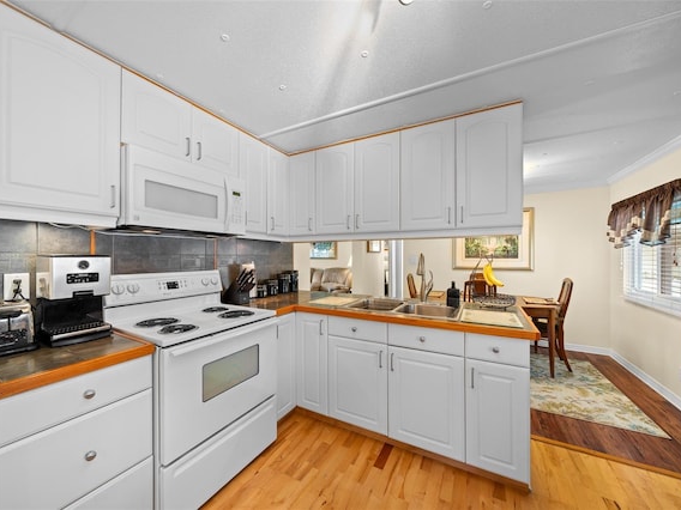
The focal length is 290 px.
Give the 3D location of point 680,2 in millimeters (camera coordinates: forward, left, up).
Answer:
(1247, -1389, 1034)

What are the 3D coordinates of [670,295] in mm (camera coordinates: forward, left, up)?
(2885, -3129, -384)

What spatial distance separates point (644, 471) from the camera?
73.6 inches

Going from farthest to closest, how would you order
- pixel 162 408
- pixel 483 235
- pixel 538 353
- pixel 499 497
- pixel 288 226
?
pixel 538 353 → pixel 288 226 → pixel 483 235 → pixel 499 497 → pixel 162 408

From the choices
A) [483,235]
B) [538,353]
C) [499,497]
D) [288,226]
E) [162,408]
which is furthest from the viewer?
[538,353]

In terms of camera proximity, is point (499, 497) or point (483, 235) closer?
point (499, 497)

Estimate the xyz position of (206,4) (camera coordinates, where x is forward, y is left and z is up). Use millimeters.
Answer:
(1187, 564, 1053)

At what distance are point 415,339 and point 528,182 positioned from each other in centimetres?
339

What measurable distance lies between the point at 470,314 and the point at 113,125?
97.0 inches

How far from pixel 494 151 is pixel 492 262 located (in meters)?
2.90

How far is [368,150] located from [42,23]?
203 centimetres

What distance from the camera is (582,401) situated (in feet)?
8.99

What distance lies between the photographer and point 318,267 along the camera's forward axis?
3.38 metres

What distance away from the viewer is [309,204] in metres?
2.78

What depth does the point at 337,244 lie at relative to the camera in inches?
125

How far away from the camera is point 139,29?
1.31 meters

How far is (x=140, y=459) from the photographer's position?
4.18 ft

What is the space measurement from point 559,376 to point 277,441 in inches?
123

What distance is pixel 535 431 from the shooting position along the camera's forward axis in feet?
7.48

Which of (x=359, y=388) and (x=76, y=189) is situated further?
(x=359, y=388)

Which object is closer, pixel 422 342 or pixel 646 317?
pixel 422 342

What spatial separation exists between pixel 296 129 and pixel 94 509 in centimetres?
247

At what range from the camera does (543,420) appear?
2419 millimetres
